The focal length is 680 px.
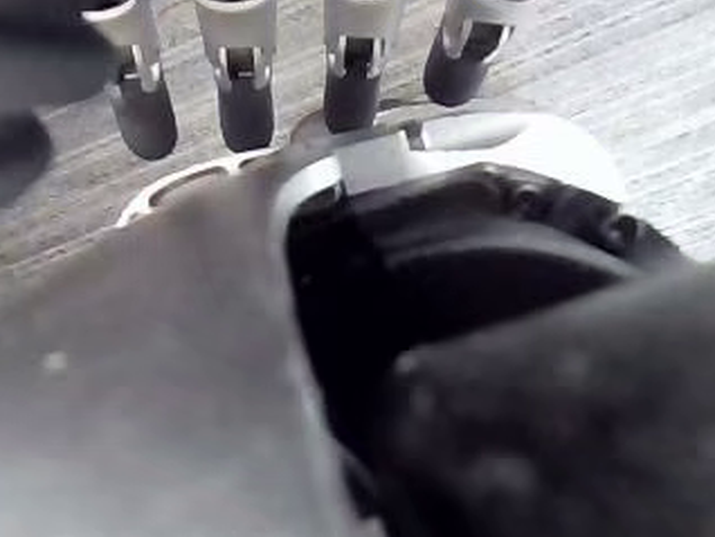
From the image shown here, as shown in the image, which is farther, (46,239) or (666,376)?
(46,239)

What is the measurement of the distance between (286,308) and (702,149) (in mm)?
704

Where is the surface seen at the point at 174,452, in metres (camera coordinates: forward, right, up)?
(0.049, -0.014, -0.014)

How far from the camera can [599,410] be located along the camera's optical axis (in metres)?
0.056

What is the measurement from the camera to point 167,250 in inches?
3.08

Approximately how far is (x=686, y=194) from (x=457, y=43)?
1.864ft

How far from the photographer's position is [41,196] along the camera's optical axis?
633 millimetres

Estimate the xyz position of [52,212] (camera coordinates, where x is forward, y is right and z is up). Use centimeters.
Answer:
(63.7, -30.0, 5.7)

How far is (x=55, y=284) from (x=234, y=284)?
22 millimetres

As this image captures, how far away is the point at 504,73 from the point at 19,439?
0.647 meters

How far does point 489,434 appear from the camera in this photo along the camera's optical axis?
0.054m

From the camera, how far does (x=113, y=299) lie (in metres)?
0.069

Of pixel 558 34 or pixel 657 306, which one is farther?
pixel 558 34

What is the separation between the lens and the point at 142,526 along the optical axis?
0.043 metres

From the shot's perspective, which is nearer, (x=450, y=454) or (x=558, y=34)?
(x=450, y=454)

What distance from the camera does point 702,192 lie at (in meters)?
0.693

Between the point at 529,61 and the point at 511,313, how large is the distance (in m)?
0.611

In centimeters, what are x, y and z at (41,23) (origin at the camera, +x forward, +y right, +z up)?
(4.4, -2.1, 1.6)

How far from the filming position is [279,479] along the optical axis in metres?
0.047

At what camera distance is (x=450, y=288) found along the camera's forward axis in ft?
0.294
